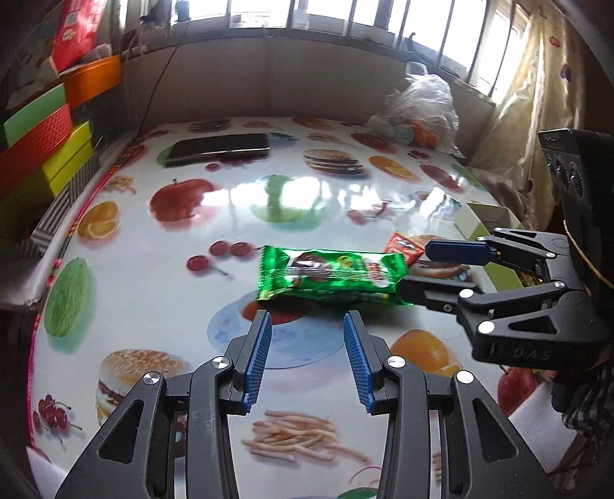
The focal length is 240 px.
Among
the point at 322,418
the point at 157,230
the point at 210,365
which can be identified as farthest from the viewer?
the point at 157,230

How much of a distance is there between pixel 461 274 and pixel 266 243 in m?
0.216

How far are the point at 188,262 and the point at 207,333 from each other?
0.070 metres

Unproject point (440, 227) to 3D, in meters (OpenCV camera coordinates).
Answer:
(0.178, -0.041, 0.275)

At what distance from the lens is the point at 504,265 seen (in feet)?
0.432

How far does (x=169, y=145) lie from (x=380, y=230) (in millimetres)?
374

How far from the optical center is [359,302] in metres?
0.189

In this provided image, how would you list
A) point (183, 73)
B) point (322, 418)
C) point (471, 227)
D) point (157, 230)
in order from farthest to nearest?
1. point (183, 73)
2. point (471, 227)
3. point (157, 230)
4. point (322, 418)

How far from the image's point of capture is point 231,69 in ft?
1.232

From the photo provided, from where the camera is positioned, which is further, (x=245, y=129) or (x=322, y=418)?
(x=245, y=129)

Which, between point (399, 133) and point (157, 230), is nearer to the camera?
point (157, 230)

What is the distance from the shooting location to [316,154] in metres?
0.349

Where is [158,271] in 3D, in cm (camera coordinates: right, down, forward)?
(-13.1, 1.2, 18.1)

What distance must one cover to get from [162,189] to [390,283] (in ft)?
0.925

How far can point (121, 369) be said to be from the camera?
4.80 inches

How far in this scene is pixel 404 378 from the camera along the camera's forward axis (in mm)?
68

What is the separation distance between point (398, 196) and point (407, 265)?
0.138 metres

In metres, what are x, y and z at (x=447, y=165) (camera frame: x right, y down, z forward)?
(0.319, -0.207, 0.431)

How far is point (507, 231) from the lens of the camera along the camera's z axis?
0.143 m

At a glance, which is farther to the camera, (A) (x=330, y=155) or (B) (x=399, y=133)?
(B) (x=399, y=133)

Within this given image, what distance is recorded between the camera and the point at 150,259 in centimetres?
18.7

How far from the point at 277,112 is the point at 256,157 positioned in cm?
24.9

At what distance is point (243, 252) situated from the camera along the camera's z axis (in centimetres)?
20.8
